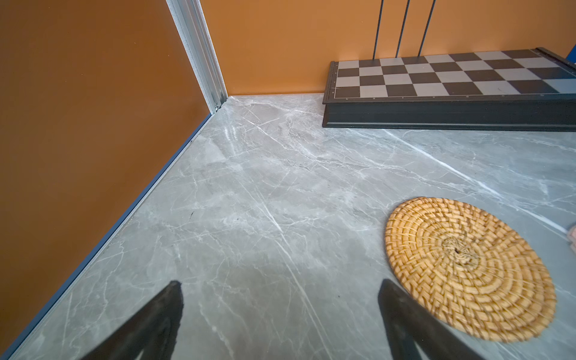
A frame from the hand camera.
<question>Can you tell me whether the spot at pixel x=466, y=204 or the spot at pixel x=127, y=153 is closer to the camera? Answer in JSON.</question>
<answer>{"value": "spot at pixel x=466, y=204"}</answer>
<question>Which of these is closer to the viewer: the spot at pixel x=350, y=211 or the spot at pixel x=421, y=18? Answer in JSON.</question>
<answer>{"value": "spot at pixel x=350, y=211"}</answer>
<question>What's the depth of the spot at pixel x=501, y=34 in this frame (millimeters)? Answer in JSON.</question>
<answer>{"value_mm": 313}</answer>
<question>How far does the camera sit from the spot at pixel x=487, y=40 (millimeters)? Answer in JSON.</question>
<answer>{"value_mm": 320}</answer>
